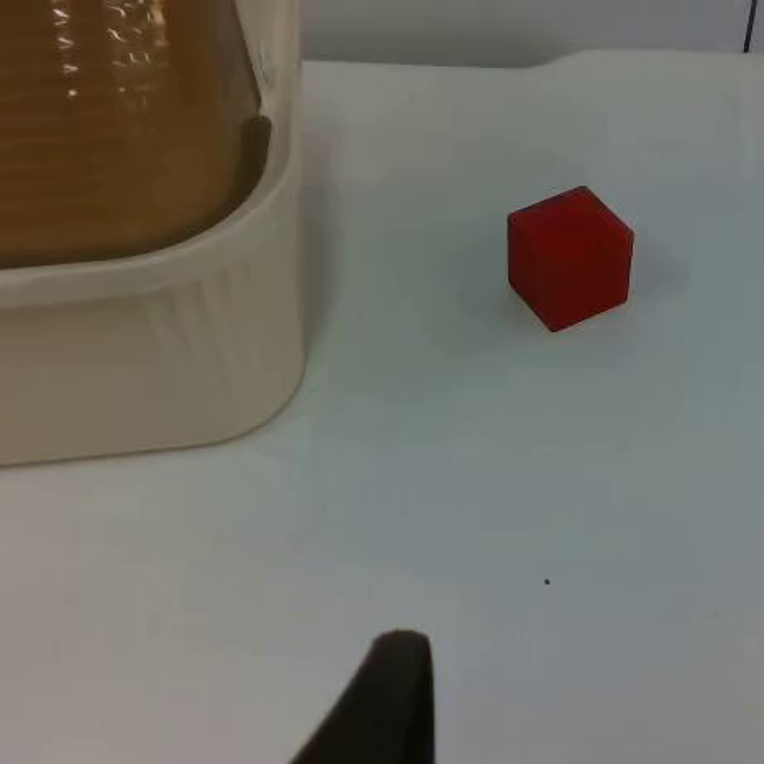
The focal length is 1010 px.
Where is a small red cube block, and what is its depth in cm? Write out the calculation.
Pixel: (570, 258)
Opposite edges: (547, 198), (594, 316)
Span in pixels = √((594 - 547)² + (316 - 198)²) = 127 px
Physical span ≈ 6.9 cm
Distance from the camera = focal length × physical span / span in pixels = 1010 × 6.9 / 127 = 54.9 cm
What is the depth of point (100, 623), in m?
0.445
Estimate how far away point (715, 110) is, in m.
0.685
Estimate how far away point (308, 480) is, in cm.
49.1
